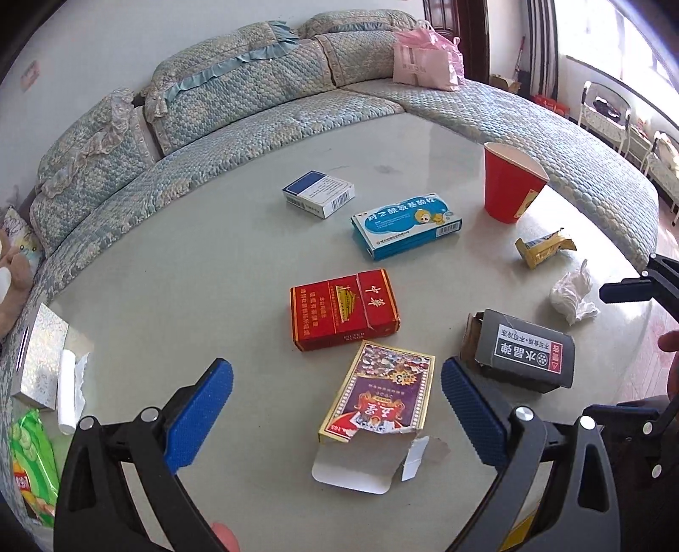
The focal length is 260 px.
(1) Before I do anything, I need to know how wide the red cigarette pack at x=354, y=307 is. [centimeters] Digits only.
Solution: 5.8
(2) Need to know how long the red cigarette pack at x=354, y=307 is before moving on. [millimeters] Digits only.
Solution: 88
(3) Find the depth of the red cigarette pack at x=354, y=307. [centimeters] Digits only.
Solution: 21.7
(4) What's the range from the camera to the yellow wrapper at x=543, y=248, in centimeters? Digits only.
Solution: 21.5
